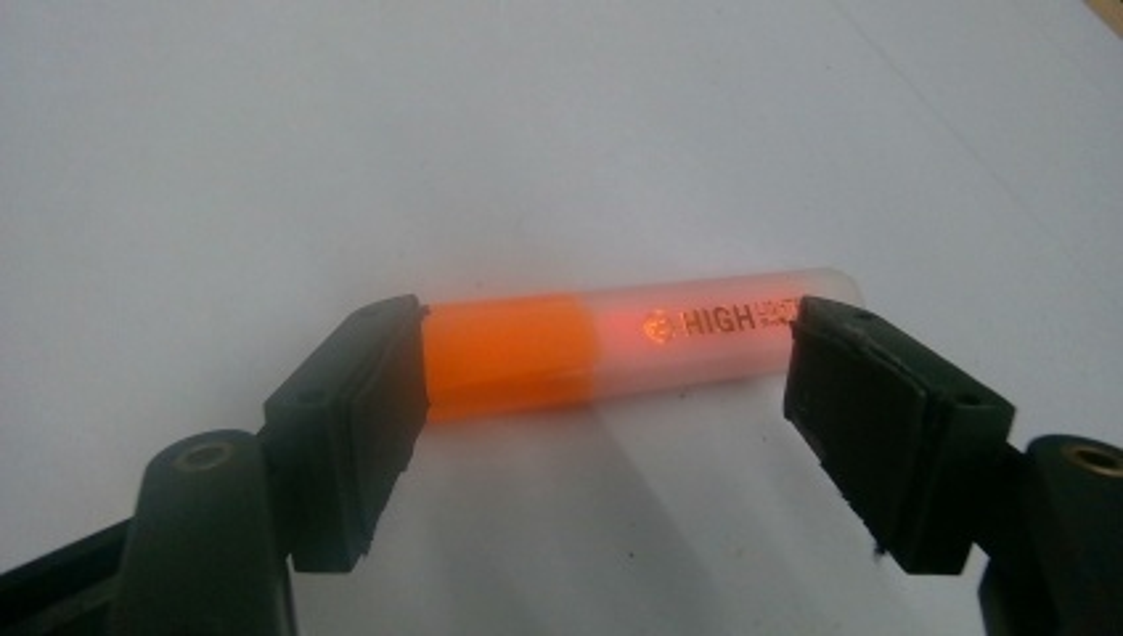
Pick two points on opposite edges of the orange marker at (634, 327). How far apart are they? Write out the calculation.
True size: about 2.3 cm
Opposite edges: (630, 290), (642, 389)
Size in pixels = sqrt((642 - 630)^2 + (389 - 290)^2) = 100 px
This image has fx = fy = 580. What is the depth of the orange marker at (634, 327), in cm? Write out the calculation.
Distance from the camera = focal length * true size / size in pixels = 580 * 2.3 / 100 = 13.3 cm
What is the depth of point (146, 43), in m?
0.137
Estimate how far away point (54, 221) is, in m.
0.117
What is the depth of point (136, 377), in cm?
11.1
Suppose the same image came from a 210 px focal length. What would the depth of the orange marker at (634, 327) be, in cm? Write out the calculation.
Distance from the camera = focal length * true size / size in pixels = 210 * 2.3 / 100 = 4.8 cm
